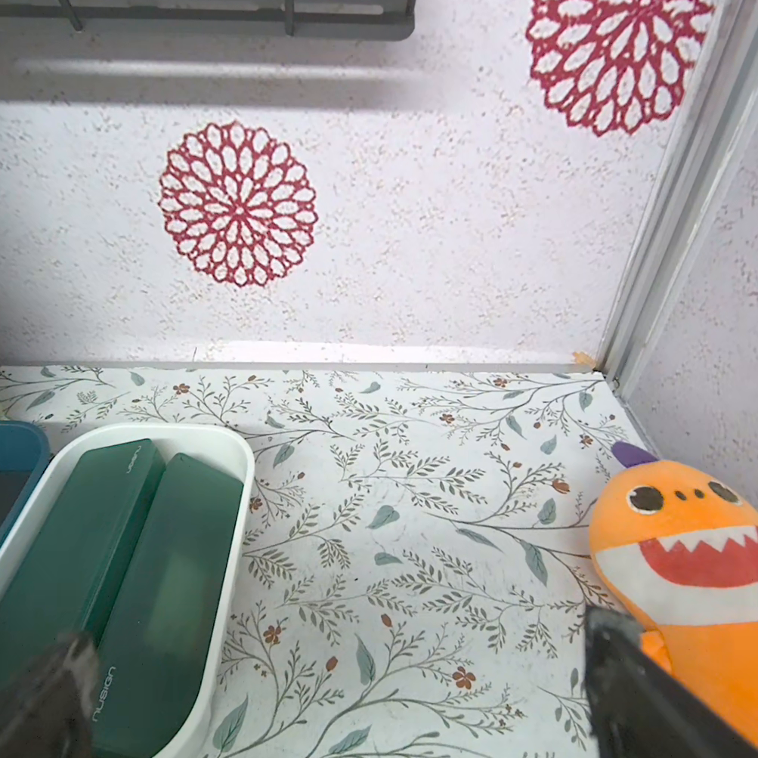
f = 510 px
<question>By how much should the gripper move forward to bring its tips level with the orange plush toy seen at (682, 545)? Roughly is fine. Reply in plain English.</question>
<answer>Looks like 195 mm.</answer>
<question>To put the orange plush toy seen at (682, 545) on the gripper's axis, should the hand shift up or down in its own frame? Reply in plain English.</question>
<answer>Move down.</answer>
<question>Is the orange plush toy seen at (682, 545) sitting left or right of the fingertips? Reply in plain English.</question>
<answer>Pretty sure it's right.</answer>
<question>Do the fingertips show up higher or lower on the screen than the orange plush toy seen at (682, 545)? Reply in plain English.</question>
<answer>In the 2D image, the fingertips appear lower than the orange plush toy seen at (682, 545).</answer>
